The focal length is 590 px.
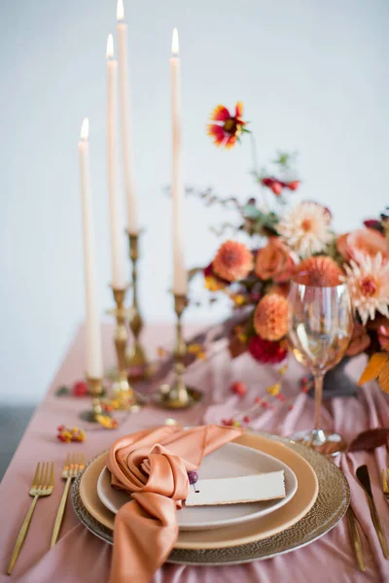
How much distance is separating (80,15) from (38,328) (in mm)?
1305

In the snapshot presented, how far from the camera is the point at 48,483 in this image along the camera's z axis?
30.1 inches

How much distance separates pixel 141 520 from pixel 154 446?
0.45ft

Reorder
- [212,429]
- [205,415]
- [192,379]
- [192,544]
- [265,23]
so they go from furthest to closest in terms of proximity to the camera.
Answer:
[265,23] → [192,379] → [205,415] → [212,429] → [192,544]

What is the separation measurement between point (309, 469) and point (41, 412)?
51 cm

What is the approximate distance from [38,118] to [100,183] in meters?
0.35

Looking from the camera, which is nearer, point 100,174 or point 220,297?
point 220,297

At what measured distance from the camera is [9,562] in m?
0.61

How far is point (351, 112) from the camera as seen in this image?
2303 mm

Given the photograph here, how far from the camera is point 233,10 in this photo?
86.7 inches

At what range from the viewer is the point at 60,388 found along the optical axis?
114 centimetres

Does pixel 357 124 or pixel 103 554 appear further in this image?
pixel 357 124

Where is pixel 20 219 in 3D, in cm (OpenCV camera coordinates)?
(-73, -30, 249)

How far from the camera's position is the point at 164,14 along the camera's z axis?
2.22 meters

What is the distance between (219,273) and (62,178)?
1601 millimetres

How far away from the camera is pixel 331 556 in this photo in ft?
2.03

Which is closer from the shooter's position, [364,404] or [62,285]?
[364,404]

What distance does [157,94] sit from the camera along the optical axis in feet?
7.67

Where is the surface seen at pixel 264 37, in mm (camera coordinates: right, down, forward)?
(263, -961, 2236)

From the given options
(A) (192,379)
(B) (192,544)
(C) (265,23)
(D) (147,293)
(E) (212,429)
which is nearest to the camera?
(B) (192,544)

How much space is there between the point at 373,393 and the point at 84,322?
2.78ft

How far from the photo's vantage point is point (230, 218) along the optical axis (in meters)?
2.54

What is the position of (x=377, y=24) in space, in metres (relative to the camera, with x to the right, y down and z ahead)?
(0.68, -0.99, 2.19)
